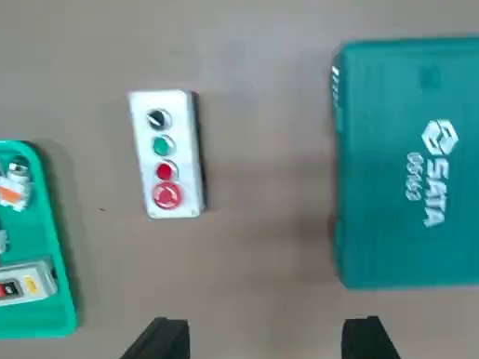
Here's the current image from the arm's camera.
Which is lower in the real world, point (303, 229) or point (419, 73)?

Point (303, 229).

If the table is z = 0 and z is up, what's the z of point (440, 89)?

7.2 centimetres.

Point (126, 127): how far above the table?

0.0 centimetres.

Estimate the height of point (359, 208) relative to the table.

7.2 centimetres.

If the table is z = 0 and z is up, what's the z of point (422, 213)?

7.3 centimetres.

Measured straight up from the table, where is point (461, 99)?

7.2 centimetres.

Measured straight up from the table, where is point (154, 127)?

7.7 centimetres.

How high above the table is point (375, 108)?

7.1 centimetres.

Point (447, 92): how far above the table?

7.2 centimetres.

